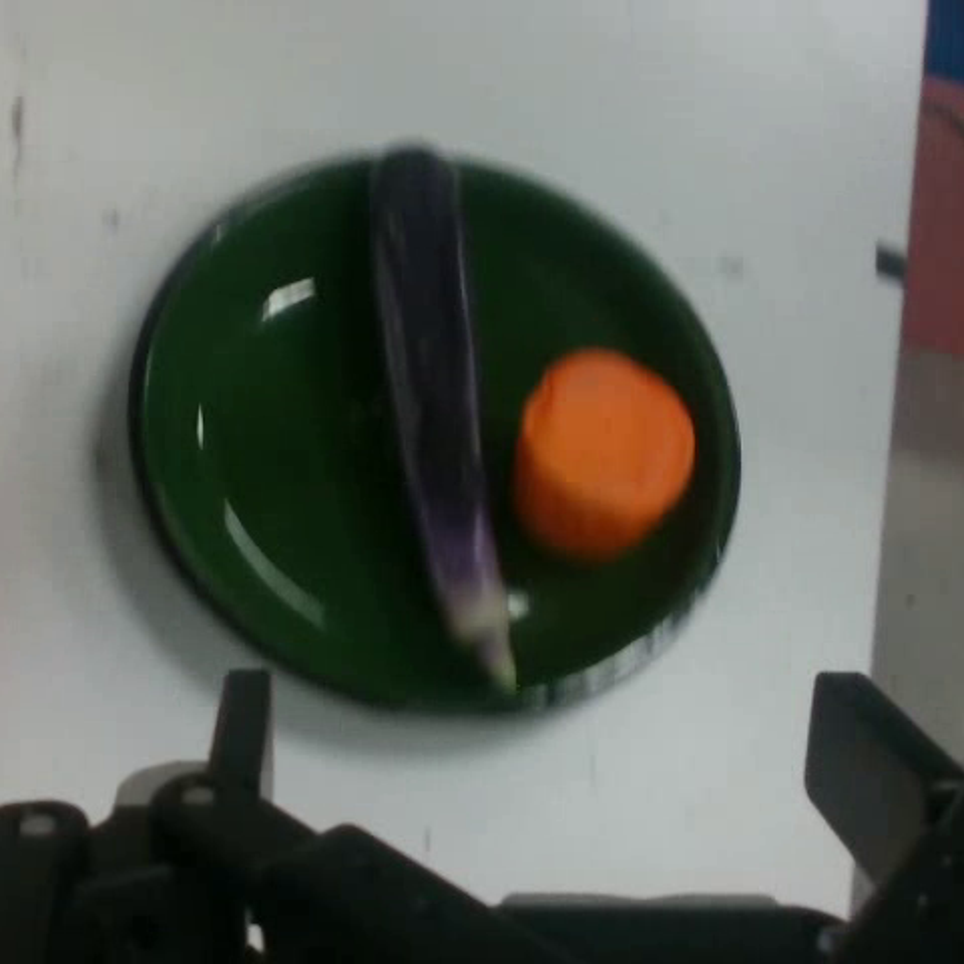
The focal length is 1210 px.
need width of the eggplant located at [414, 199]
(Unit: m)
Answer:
0.029 meters
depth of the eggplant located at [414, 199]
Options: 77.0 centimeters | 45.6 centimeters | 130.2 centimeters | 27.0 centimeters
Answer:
45.6 centimeters
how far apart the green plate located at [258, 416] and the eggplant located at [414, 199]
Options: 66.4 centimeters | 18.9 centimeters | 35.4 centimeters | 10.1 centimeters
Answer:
10.1 centimeters
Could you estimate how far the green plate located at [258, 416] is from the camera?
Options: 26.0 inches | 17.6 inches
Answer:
17.6 inches
